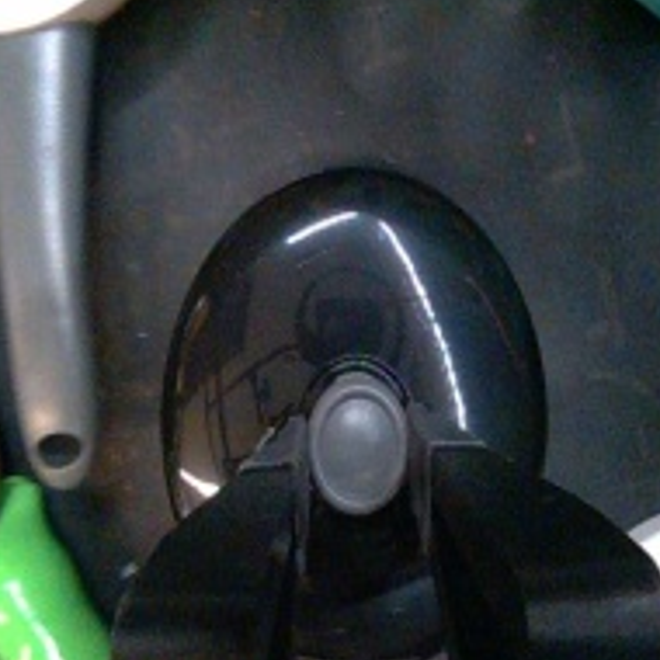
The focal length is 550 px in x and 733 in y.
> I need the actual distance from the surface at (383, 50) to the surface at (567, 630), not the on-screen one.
14.1 centimetres
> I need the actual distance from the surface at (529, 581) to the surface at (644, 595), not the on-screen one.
1.5 centimetres
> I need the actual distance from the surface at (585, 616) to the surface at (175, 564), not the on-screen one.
5.7 centimetres
